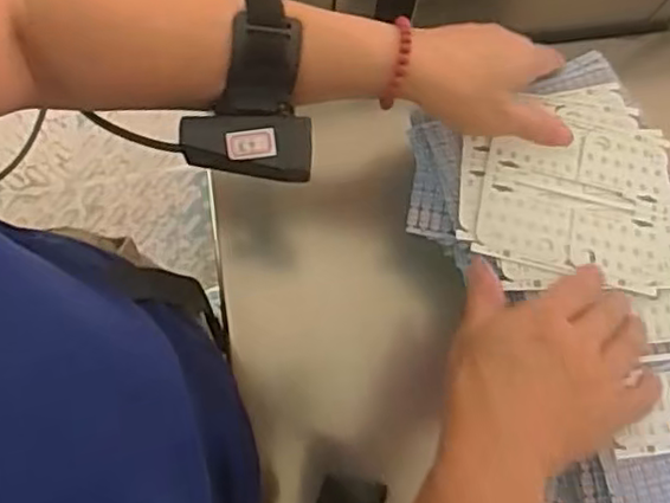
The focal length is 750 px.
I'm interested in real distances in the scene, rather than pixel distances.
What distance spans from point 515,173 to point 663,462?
0.188 metres

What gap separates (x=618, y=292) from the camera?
0.462m

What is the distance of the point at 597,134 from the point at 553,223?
7.0cm

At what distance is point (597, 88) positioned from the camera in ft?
1.613

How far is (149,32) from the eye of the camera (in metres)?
0.366

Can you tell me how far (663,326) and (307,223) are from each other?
380 millimetres

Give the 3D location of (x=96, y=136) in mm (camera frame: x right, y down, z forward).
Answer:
(-452, -223, 1434)

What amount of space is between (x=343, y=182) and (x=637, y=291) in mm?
353

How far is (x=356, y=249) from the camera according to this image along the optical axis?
2.440ft

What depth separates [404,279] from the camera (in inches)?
28.68

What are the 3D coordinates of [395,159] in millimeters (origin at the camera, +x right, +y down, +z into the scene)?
(62, -94, 740)

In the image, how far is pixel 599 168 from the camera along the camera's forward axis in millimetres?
477

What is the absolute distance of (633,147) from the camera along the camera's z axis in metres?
0.481

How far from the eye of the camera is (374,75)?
391 millimetres

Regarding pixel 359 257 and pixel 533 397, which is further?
pixel 359 257

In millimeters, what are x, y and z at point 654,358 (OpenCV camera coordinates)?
(195, 63, 461)

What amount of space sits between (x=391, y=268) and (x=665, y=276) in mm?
309

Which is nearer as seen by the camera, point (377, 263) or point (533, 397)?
point (533, 397)

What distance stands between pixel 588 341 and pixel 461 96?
0.482 feet

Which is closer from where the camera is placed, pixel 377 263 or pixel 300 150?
pixel 300 150

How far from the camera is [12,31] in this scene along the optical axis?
1.174ft
